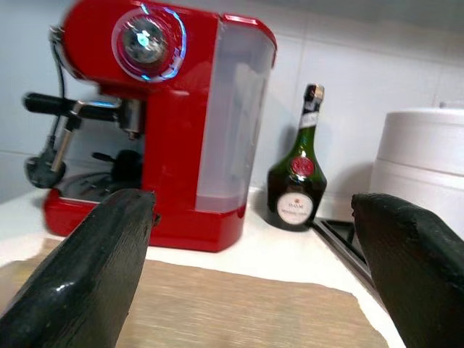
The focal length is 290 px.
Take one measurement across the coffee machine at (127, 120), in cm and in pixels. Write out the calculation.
Actual span ≈ 32.6 cm
Edges: (25, 104), (256, 142)
Span in the image = sqrt((256 - 25)^2 + (142 - 104)^2) = 234 px
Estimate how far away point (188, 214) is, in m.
0.357
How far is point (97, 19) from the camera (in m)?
0.306
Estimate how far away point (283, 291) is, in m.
0.302
